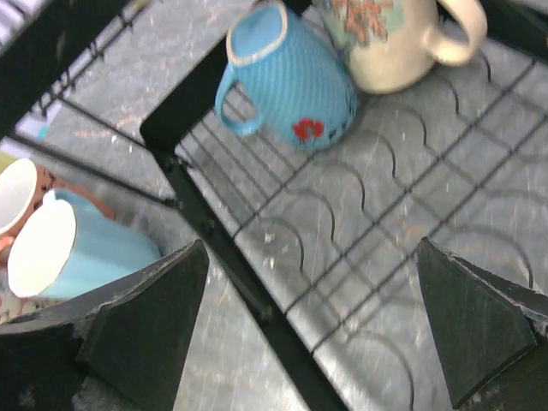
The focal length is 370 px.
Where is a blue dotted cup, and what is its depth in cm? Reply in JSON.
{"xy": [290, 73], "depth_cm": 25.8}
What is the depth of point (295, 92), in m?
0.271
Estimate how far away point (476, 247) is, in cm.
27.3
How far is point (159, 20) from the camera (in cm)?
57.6
